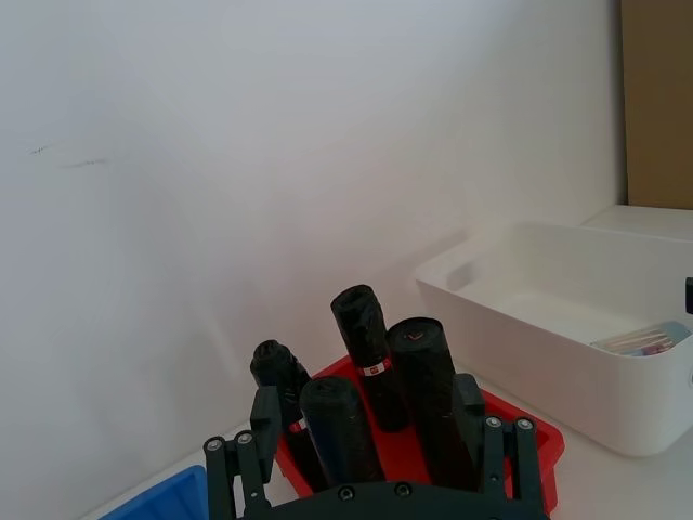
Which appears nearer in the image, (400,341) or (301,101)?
(400,341)

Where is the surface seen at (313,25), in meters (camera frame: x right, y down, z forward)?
(-0.041, -0.268, 0.497)

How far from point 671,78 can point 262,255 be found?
0.689m

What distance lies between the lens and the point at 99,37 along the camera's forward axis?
1.316 feet

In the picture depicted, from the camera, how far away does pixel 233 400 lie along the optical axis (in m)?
0.524

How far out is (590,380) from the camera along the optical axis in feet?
1.104

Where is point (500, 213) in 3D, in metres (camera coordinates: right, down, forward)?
(0.247, -0.065, 0.693)

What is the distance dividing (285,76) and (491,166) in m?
0.349

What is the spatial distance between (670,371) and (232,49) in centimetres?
49.3

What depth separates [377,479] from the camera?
0.980 ft

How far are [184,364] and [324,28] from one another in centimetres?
42.6

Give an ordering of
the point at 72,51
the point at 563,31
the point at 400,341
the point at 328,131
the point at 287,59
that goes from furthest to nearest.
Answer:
1. the point at 563,31
2. the point at 328,131
3. the point at 287,59
4. the point at 72,51
5. the point at 400,341

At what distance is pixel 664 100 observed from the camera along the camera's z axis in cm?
68.6

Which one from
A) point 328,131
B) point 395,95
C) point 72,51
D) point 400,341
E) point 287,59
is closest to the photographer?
point 400,341

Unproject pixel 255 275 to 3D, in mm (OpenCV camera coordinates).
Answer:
(-112, 26, 513)

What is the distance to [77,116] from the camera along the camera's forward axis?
40.2 centimetres

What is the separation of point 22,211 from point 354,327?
0.327 metres

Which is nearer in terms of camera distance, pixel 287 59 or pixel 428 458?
pixel 428 458

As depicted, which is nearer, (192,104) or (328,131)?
(192,104)

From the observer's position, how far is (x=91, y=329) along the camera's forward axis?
1.429 ft

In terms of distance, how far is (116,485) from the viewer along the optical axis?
18.58 inches

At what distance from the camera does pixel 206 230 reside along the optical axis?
18.78 inches

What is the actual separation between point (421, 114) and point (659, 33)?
42.0 centimetres
